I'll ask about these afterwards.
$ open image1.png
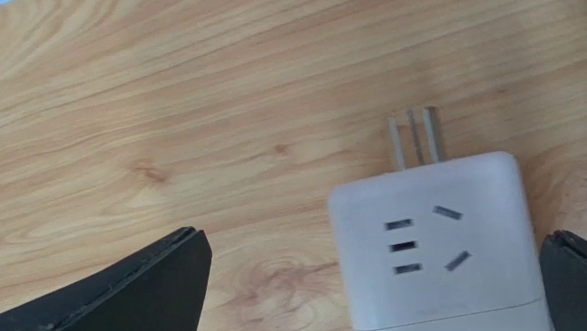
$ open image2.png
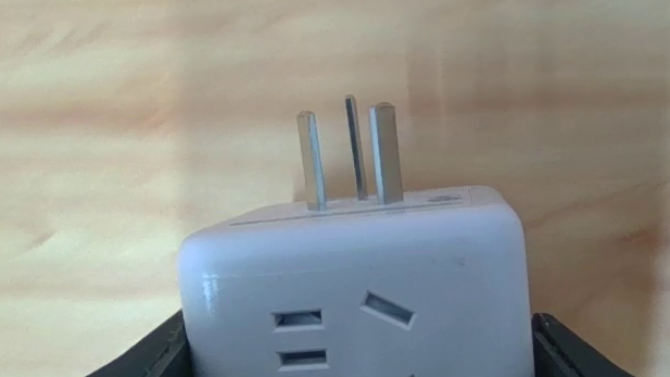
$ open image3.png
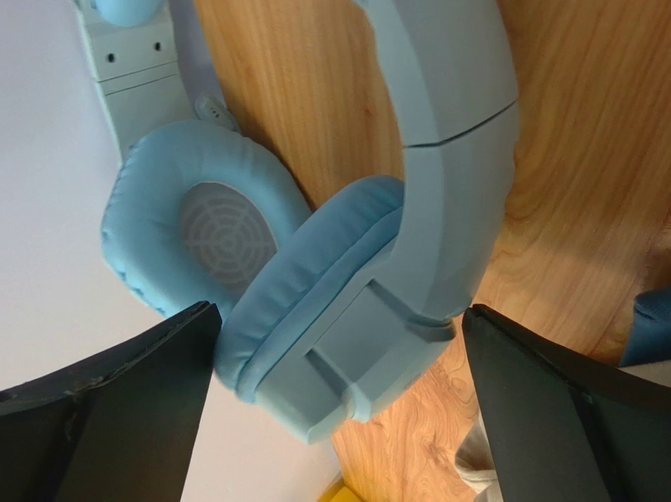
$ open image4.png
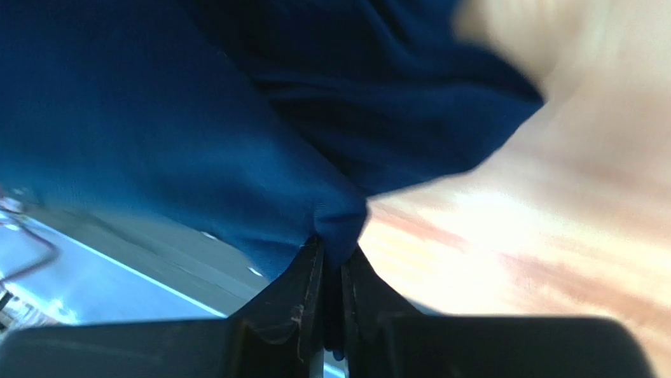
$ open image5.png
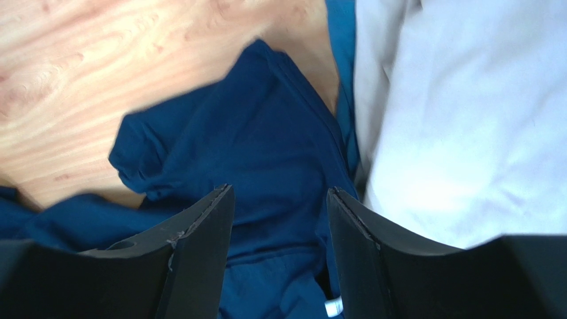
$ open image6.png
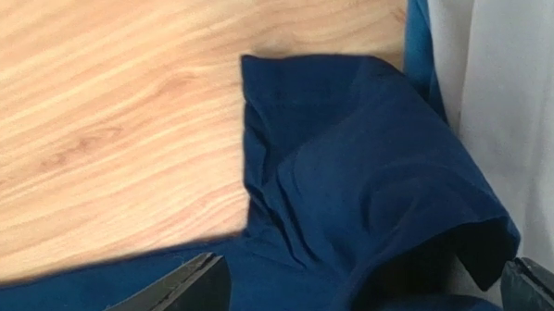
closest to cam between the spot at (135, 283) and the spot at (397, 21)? the spot at (397, 21)
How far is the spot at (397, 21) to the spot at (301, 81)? 0.050 m
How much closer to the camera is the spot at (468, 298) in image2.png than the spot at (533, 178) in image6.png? 0.089 m
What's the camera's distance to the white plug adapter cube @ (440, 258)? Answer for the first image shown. 0.160 m
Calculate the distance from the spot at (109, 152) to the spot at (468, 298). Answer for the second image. 0.117 m
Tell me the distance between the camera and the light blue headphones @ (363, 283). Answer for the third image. 0.113 m
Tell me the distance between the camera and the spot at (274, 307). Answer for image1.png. 0.233 m
